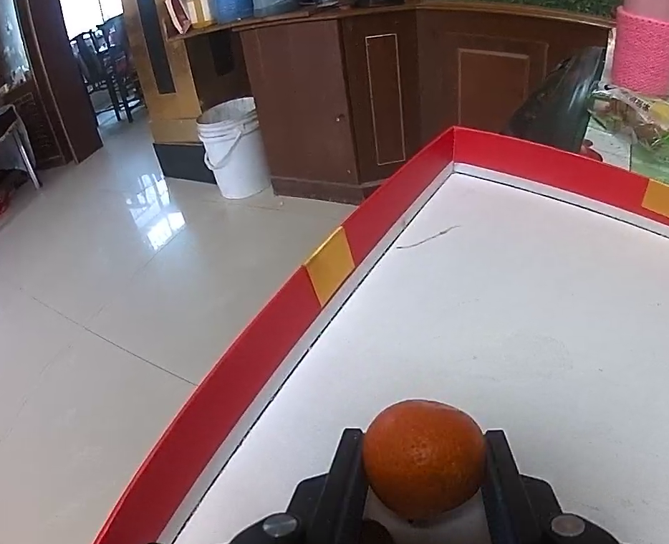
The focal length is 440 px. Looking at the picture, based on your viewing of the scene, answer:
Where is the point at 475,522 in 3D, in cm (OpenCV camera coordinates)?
(3.8, 7.0, 10.5)

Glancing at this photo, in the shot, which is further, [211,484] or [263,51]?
[263,51]

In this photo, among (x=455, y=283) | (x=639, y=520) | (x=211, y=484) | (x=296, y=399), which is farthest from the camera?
(x=455, y=283)

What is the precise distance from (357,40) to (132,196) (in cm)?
149.0

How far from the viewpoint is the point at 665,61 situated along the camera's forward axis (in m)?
0.341

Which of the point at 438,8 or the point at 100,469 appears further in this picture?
the point at 438,8

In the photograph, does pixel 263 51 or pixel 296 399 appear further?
pixel 263 51

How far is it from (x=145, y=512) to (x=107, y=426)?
1.212m

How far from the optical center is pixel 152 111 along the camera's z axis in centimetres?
200.6

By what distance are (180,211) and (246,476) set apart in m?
1.938

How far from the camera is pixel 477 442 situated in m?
0.100

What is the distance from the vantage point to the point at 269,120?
1.610 m

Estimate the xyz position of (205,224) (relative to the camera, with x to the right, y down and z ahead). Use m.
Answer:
(-0.539, -0.202, 1.773)

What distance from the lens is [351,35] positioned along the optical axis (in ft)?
4.107

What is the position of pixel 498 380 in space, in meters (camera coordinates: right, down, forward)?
(0.055, 0.037, 0.140)

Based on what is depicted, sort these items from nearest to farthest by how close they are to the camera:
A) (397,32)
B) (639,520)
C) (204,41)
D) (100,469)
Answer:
1. (639,520)
2. (100,469)
3. (397,32)
4. (204,41)

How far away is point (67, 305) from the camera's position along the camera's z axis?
1.576m

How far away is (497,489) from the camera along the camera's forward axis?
8.2 centimetres

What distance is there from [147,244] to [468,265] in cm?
180.7

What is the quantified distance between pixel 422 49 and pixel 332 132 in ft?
1.377

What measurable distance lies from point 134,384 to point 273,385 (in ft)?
4.023

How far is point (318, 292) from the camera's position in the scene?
0.161 m

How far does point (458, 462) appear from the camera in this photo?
94 mm
